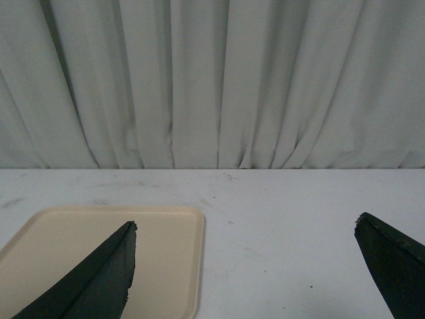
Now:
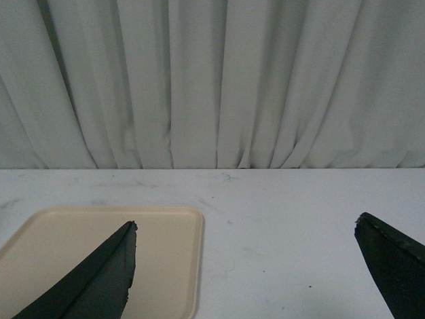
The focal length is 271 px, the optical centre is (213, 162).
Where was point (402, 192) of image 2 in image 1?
[404, 193]
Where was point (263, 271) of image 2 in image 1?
[264, 271]
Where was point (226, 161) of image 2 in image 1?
[227, 162]
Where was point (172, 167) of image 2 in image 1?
[174, 167]
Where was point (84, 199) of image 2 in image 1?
[86, 199]
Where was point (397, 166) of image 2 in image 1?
[398, 167]
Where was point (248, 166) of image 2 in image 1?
[249, 166]
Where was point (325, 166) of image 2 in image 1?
[326, 167]
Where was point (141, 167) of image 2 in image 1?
[142, 167]
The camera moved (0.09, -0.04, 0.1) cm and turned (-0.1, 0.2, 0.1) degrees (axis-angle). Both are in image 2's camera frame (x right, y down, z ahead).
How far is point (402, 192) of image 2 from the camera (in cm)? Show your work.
Same point in image 1: (404, 193)
Lens distortion: small
With the camera's turn undone = (404, 193) rotated by (0.1, -0.2, -0.1) degrees = (403, 192)
Disparity in x = 403 - 402 = 1 px, too small to triangulate
Depth by eye ≈ 55.2 cm
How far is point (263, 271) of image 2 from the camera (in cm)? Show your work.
Same point in image 1: (264, 271)
Lens distortion: small
With the camera's turn undone = (264, 271) rotated by (0.1, -0.2, -0.1) degrees = (263, 270)
Disparity in y = 270 - 271 = -1 px, too small to triangulate
Depth by eye ≈ 39.1 cm
